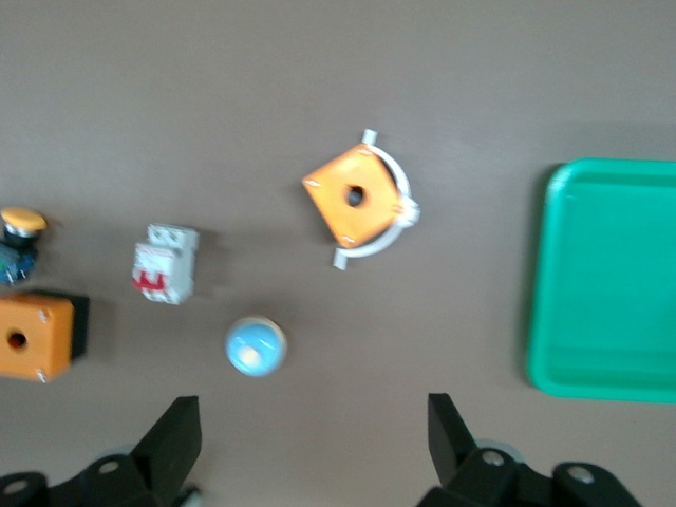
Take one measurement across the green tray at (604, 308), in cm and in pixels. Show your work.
Real span ~ 26.2 cm
Edge pixels: (601, 160), (601, 398)
Apparent span = 398 - 160 = 238 px
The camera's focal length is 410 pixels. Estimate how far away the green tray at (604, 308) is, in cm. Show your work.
Distance = focal length * real span / apparent span = 410 * 26.2 / 238 = 45.1 cm
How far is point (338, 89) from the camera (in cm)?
43.9
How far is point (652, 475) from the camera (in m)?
0.495
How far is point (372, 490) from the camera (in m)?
0.506
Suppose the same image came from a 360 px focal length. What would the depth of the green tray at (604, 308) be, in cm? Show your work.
Distance = focal length * real span / apparent span = 360 * 26.2 / 238 = 39.6 cm
